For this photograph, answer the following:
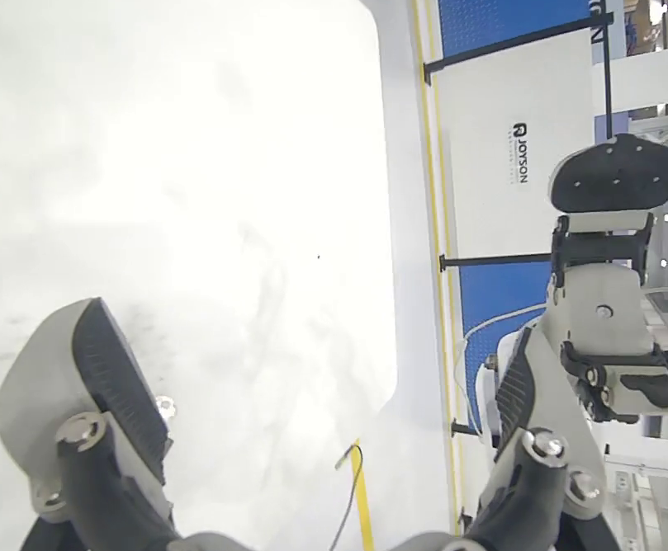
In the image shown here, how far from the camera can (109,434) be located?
0.077 metres

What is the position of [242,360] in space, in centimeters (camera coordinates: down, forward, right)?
(7.5, 34.4, -8.1)

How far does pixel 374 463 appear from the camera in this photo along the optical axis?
2150mm

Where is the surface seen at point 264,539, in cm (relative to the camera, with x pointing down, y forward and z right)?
(26.5, 37.0, -7.0)

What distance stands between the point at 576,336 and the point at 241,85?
1.053 feet

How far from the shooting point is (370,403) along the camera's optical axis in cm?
59.3

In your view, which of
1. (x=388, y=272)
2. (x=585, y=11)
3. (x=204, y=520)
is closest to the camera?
(x=204, y=520)

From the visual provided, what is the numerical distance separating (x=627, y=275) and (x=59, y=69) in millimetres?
340

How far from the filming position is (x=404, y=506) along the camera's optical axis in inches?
101.12

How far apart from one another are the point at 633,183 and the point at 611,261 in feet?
0.154

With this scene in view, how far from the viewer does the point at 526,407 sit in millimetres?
90

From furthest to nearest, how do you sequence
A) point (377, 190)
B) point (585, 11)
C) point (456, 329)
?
point (456, 329)
point (585, 11)
point (377, 190)

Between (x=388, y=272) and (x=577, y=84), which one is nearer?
(x=388, y=272)

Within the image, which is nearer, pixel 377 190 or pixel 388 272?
pixel 377 190

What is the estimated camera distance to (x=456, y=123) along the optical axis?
3.148 metres

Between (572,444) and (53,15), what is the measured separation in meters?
0.309

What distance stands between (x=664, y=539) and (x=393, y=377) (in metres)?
5.553

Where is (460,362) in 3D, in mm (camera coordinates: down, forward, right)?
(787, 3517, 1146)

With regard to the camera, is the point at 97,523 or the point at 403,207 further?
the point at 403,207

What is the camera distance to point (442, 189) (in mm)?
3296

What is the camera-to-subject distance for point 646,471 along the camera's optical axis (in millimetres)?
4207

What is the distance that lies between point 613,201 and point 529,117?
10.332ft

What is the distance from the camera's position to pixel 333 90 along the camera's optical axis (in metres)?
0.491
